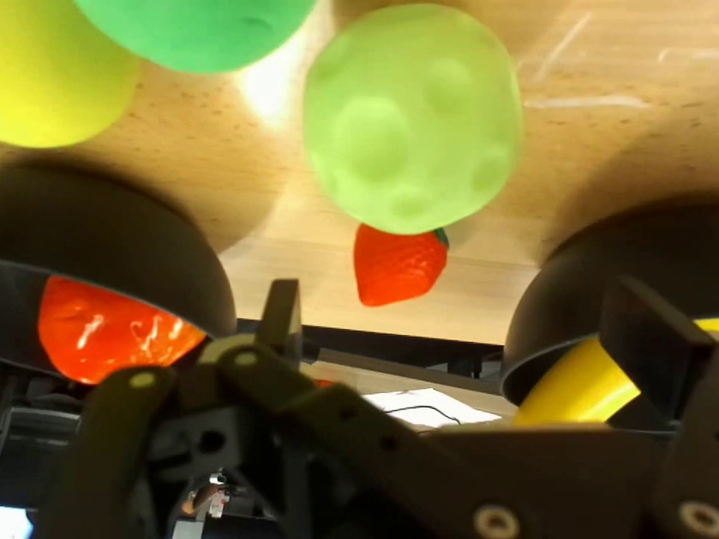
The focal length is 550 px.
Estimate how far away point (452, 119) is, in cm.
13.3
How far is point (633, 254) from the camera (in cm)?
20.5
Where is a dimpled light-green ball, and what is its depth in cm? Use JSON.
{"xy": [411, 120], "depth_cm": 13.2}
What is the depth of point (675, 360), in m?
0.123
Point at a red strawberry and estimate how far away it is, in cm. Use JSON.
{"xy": [400, 264], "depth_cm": 23.3}
